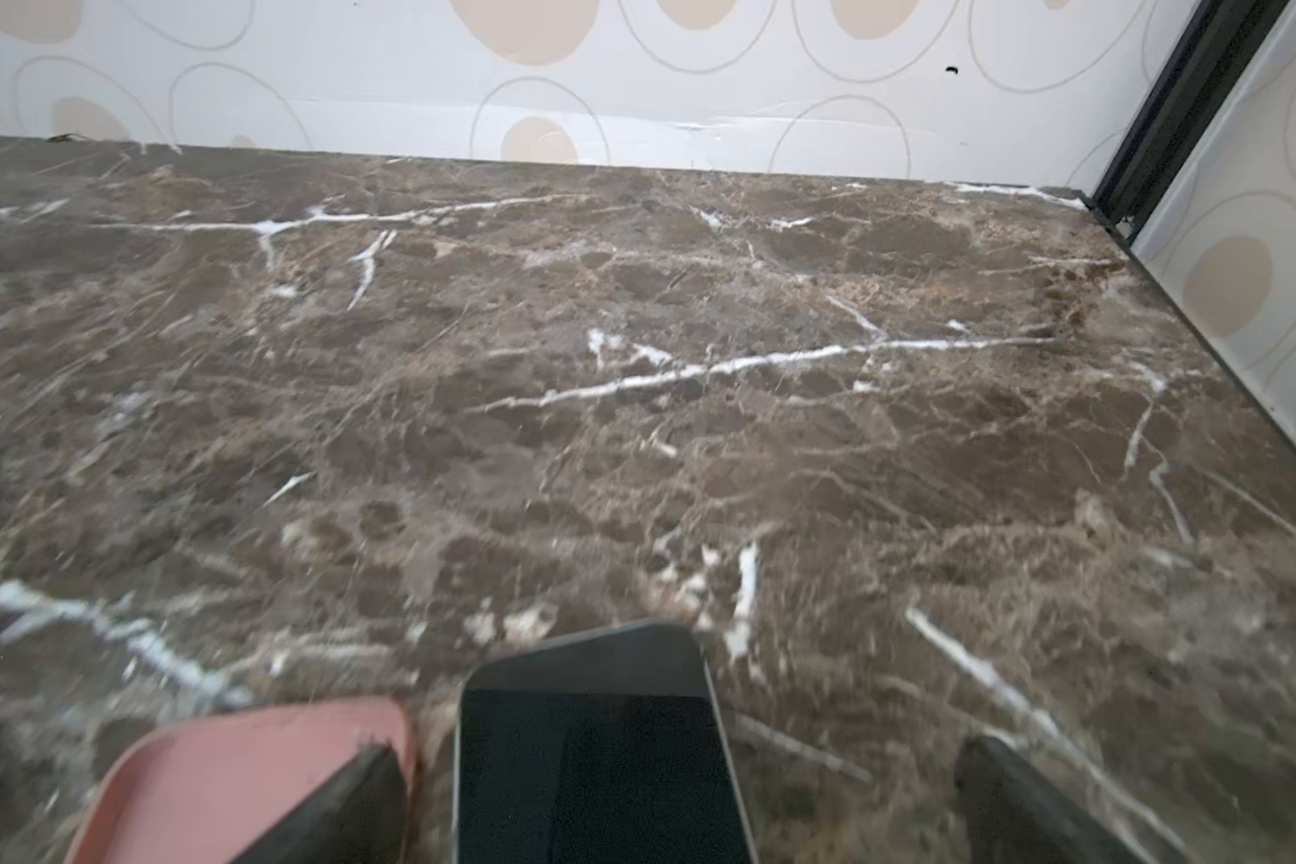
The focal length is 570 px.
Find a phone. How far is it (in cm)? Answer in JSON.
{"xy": [606, 860], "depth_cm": 13.8}
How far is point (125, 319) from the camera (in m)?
0.272
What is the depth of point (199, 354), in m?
0.257
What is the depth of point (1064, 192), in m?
0.380
